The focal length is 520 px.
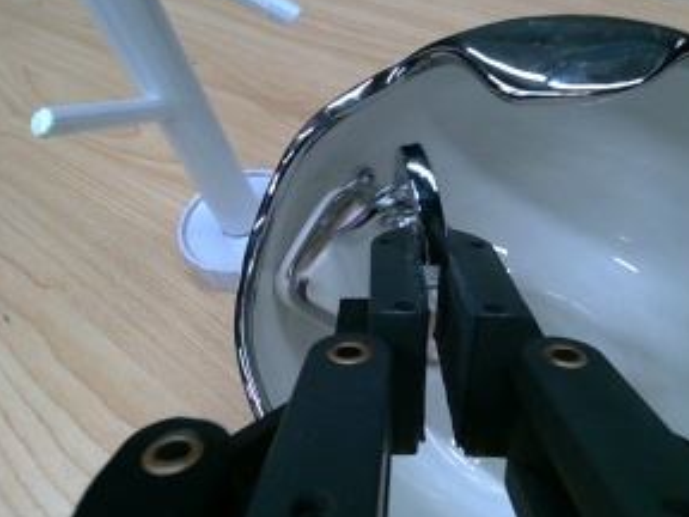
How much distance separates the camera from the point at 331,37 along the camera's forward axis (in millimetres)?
327

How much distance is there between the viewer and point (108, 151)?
1.005 ft

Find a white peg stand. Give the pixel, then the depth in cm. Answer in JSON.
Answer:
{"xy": [166, 101], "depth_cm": 17.3}

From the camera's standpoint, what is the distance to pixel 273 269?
0.10 metres

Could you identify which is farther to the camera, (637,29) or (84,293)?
(84,293)

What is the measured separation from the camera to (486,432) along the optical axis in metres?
0.08

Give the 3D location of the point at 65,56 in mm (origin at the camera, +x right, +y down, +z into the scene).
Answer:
(-195, -143, 379)

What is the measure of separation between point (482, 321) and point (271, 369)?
4.3 centimetres

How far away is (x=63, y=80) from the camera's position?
36.2cm

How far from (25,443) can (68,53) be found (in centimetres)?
28.3

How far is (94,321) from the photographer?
238 mm

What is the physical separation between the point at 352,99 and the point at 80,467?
0.17m

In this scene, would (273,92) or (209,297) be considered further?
(273,92)

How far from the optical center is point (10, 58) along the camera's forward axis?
1.292ft

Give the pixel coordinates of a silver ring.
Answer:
(417,185)

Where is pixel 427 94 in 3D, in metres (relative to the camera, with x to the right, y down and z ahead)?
(0.017, -0.034, 0.106)

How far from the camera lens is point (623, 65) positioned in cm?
9.2

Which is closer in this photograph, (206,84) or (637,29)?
(637,29)

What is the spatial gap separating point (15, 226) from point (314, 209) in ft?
0.79
